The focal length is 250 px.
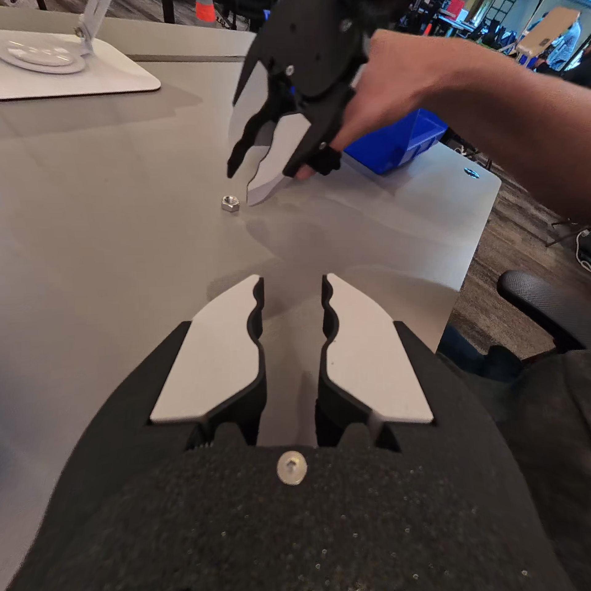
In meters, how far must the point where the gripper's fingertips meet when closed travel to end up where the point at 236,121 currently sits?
0.17

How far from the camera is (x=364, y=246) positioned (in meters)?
0.28

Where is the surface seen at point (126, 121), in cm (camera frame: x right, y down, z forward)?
(-20.0, -20.6, 29.4)

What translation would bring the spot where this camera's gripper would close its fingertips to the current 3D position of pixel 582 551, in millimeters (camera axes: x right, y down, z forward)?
(168, 158, 1)

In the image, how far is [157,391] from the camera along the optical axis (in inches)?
2.67

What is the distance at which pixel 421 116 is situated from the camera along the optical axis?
471 millimetres

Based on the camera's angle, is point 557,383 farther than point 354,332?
Yes

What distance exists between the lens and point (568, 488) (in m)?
0.16

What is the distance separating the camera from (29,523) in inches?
4.26

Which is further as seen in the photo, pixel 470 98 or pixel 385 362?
pixel 470 98

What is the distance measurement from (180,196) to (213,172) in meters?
0.06

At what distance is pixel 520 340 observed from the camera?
1354mm

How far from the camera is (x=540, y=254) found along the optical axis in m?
2.00

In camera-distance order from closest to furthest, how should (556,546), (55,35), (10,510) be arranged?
(10,510) → (556,546) → (55,35)

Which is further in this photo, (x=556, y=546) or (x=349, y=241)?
(x=349, y=241)

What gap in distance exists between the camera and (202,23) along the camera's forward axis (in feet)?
4.66

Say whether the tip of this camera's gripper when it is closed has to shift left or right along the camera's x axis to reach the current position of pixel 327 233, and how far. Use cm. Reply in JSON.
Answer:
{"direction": "right", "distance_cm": 3.7}

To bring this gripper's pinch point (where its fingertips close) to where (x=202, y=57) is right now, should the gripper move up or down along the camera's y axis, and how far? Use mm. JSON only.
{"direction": "up", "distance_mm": 448}

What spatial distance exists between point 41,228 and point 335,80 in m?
0.24

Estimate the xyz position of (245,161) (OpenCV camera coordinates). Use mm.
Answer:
(-64, -171, 316)

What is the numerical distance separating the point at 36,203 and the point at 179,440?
25.2 centimetres

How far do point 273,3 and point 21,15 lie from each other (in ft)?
10.10

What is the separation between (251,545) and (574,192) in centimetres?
36.1

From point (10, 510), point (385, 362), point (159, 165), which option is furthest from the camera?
point (159, 165)

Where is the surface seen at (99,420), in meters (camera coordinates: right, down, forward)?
(-0.048, 0.031, 0.061)

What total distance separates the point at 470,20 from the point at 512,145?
7316 mm

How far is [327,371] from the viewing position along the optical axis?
7.4 cm
